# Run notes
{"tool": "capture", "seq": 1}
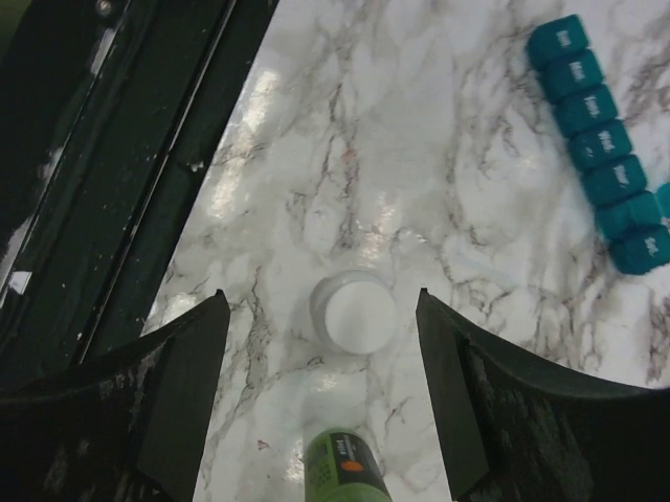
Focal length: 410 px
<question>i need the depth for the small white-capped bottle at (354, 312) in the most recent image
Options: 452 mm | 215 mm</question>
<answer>215 mm</answer>
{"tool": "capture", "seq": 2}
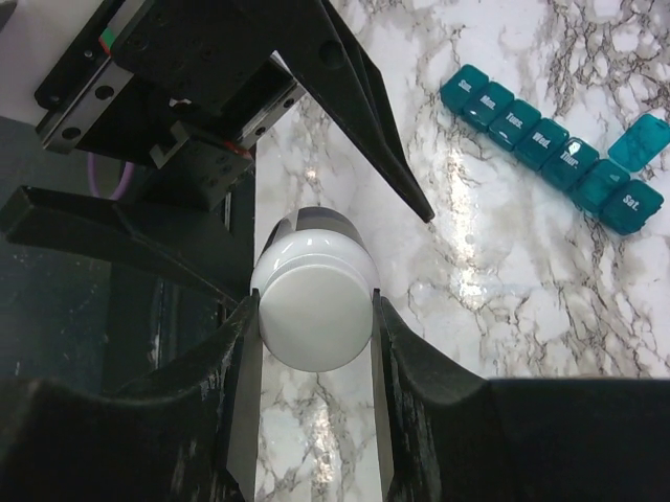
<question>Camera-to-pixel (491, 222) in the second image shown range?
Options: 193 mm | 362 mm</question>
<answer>362 mm</answer>
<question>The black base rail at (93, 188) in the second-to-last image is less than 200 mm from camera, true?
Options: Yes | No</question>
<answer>No</answer>
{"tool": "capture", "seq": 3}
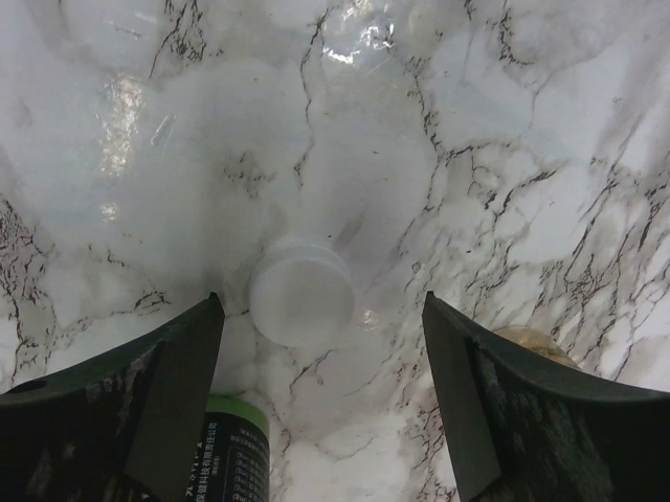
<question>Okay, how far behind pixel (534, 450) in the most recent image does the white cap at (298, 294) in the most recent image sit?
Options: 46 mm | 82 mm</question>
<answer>82 mm</answer>
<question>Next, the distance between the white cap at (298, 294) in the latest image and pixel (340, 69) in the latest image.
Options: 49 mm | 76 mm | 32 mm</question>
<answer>76 mm</answer>
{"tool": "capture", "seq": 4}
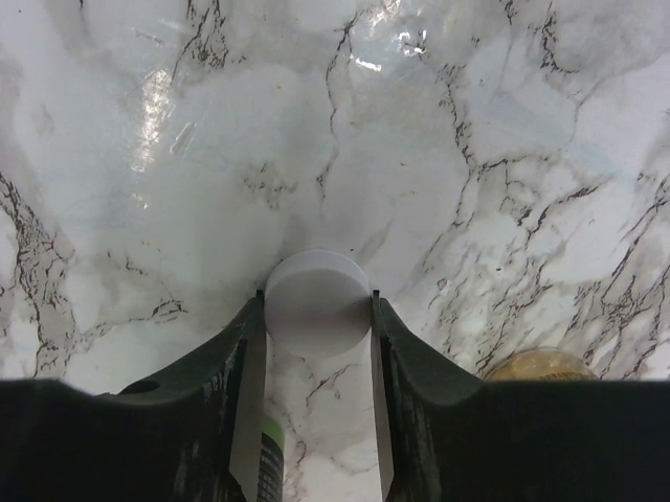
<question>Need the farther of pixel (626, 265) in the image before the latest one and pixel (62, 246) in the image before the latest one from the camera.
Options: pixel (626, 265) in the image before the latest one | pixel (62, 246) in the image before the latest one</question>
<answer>pixel (626, 265) in the image before the latest one</answer>
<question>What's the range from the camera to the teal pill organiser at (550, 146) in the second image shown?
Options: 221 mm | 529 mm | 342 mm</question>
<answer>342 mm</answer>
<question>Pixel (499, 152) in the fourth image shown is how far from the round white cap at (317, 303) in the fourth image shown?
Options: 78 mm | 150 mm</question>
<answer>78 mm</answer>
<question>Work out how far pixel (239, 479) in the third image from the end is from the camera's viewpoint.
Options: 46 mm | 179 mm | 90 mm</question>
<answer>90 mm</answer>
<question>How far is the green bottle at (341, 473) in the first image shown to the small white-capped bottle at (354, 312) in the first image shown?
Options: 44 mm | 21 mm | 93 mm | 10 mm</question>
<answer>93 mm</answer>
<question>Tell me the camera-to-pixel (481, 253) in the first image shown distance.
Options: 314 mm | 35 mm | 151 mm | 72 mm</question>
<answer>314 mm</answer>
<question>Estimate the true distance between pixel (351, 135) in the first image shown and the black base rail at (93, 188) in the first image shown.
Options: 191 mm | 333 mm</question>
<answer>191 mm</answer>
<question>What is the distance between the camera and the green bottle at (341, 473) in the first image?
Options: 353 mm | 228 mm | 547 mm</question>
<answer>228 mm</answer>
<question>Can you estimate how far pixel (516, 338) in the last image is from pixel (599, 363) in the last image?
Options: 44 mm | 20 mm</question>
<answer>44 mm</answer>
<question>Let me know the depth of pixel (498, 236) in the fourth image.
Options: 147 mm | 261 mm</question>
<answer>147 mm</answer>
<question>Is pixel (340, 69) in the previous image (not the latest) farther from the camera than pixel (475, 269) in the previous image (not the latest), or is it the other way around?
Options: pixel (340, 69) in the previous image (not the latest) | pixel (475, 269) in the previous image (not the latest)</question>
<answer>pixel (475, 269) in the previous image (not the latest)</answer>
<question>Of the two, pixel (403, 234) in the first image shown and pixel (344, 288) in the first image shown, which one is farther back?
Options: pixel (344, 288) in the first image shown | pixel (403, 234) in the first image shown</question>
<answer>pixel (403, 234) in the first image shown</answer>
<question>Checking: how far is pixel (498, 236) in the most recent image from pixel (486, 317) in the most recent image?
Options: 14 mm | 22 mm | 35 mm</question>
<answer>35 mm</answer>
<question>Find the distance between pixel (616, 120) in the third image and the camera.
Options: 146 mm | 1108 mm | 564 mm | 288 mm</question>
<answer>146 mm</answer>
